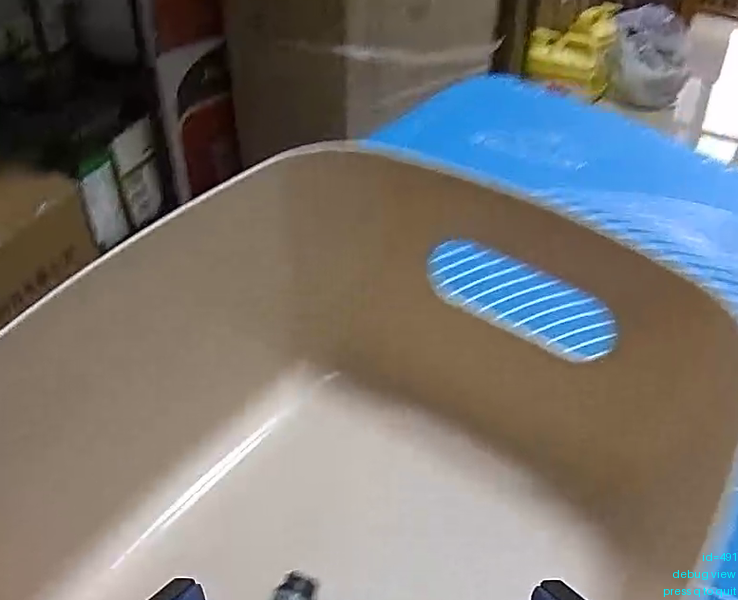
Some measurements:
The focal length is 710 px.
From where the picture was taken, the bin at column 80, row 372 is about 0.24 metres away.
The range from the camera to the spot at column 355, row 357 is 0.34 metres.
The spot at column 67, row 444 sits 0.24 metres from the camera.
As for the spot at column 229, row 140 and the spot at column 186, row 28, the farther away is the spot at column 229, row 140.
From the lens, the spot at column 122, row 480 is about 0.27 metres away.
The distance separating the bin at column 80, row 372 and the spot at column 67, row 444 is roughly 0.03 metres.
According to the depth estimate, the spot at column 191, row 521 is 0.29 metres from the camera.
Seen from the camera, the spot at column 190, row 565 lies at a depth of 0.27 metres.
